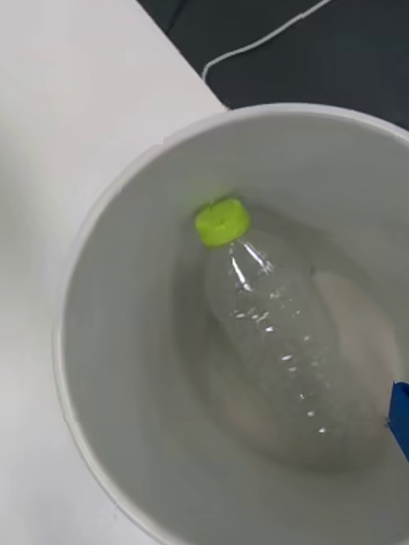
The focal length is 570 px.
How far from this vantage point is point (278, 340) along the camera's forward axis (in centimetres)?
35.5

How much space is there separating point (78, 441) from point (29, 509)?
282 millimetres

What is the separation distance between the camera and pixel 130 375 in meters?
0.334

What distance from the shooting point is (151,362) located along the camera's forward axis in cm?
36.7

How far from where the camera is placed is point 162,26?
151.5 cm

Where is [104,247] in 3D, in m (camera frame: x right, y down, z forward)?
(-0.053, -0.013, 0.298)

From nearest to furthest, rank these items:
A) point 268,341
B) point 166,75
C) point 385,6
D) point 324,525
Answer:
point 324,525 < point 268,341 < point 166,75 < point 385,6

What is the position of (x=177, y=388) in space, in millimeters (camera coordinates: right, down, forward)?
(-19, 80, 401)

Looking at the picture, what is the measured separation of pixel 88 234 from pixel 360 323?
26.6 cm

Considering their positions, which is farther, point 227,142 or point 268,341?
point 268,341

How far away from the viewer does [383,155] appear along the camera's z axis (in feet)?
0.906

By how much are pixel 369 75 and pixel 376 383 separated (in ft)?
3.495

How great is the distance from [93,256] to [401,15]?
1.336 m

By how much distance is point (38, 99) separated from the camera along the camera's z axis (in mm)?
603

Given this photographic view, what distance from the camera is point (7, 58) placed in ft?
2.062

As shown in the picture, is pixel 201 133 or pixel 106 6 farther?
pixel 106 6

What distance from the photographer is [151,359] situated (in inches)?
14.47

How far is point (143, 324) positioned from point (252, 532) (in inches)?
5.61

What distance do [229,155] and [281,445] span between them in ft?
0.813

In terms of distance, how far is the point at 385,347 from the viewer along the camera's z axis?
0.456 metres

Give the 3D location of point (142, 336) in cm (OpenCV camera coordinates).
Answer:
(-3.9, 3.9, 35.8)

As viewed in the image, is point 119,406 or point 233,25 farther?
point 233,25

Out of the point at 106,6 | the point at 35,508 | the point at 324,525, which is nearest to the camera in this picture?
the point at 324,525
